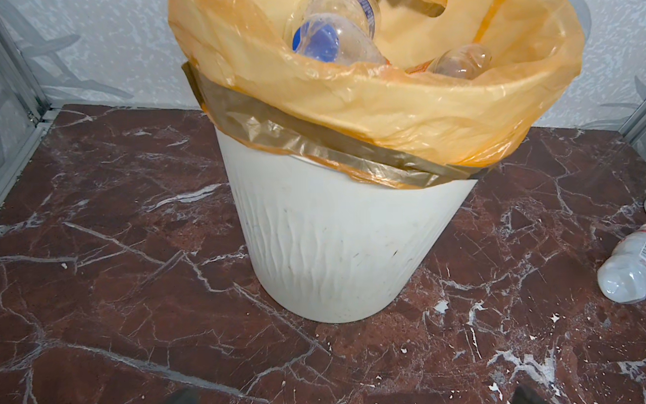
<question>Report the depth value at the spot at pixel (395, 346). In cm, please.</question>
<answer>36.9 cm.</answer>
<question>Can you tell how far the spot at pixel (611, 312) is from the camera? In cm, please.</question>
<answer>41.8 cm.</answer>
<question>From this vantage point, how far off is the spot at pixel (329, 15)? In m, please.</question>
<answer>0.229 m.</answer>
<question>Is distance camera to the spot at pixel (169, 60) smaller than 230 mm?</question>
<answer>Nope.</answer>
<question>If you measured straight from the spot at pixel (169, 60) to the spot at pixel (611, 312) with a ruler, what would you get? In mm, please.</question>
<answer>758 mm.</answer>
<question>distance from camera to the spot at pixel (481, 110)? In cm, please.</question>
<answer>15.7 cm.</answer>
